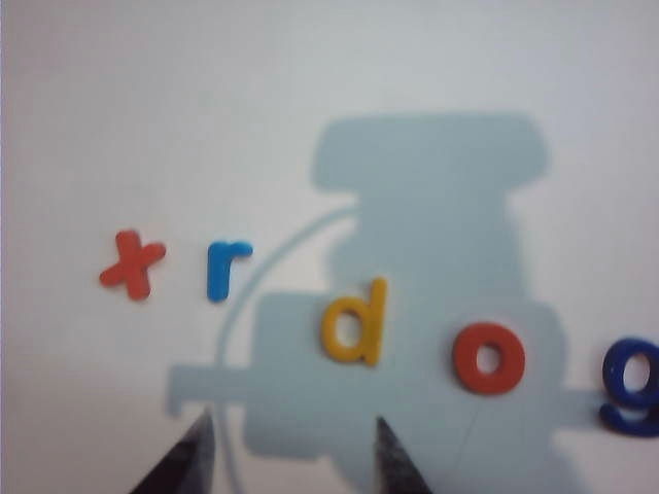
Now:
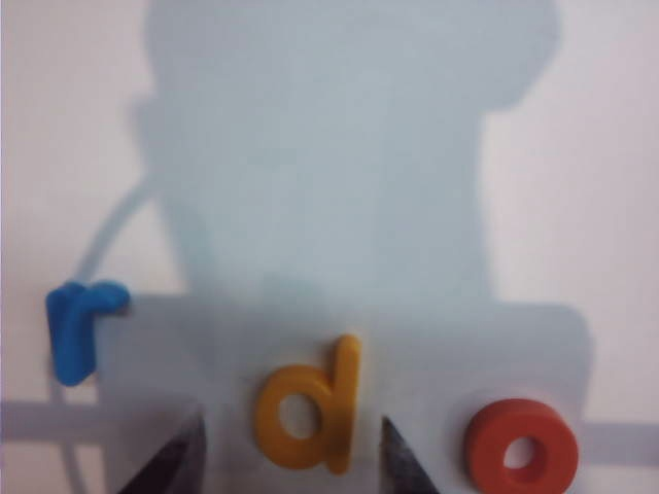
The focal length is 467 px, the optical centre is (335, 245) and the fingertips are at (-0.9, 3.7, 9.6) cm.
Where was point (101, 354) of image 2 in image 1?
[233, 286]
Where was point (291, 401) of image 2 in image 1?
[345, 319]
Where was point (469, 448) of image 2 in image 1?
[455, 351]
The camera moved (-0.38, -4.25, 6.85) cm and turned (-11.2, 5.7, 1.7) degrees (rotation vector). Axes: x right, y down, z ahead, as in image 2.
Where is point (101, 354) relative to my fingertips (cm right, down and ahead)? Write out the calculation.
Same point in image 1: (233, 286)
Lens distortion: small
With the camera's turn undone = (233, 286) rotated by (11.2, -5.7, -1.7) degrees = (183, 198)
Disparity in y = 198 - 354 = -156 px
Pixels from centre = 198 - 245 = -47 px
Depth = (focal length × move down - pixels from centre × move ahead) / disparity = (467 × (-4.25) - (-47) × 6.85) / (-156) = (-1984.75 - (-321.95)) / (-156) = -1662.8 / (-156) = 10.7 cm
Right of the camera = (x - centre x) × depth / focal length = (101 - 335) × 10.7 / 467 = -5.4 cm
Down from the camera = (y - centre y) × depth / focal length = (354 - 245) × 10.7 / 467 = 2.5 cm
From the fingertips = (right, down, depth) - fingertips = (-5.4, 2.5, 10.7) - (-0.9, 3.7, 9.6) = (-4.5, -1.2, 1.1) cm
Between the fingers? maybe
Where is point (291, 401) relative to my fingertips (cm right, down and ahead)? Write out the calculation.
Same point in image 1: (345, 319)
Lens distortion: small
With the camera's turn undone = (345, 319) rotated by (11.2, -5.7, -1.7) degrees = (299, 227)
Disparity in y = 227 - 401 = -174 px
Pixels from centre = 227 - 245 = -18 px
Depth = (focal length × move down - pixels from centre × move ahead) / disparity = (467 × (-4.25) - (-18) × 6.85) / (-174) = (-1984.75 - (-123.3)) / (-174) = -1861.45 / (-174) = 10.7 cm
Right of the camera = (x - centre x) × depth / focal length = (291 - 335) × 10.7 / 467 = -1.0 cm
Down from the camera = (y - centre y) × depth / focal length = (401 - 245) × 10.7 / 467 = 3.6 cm
From the fingertips = (right, down, depth) - fingertips = (-1.0, 3.6, 10.7) - (-0.9, 3.7, 9.6) = (-0.1, -0.1, 1.1) cm
Between the fingers? maybe
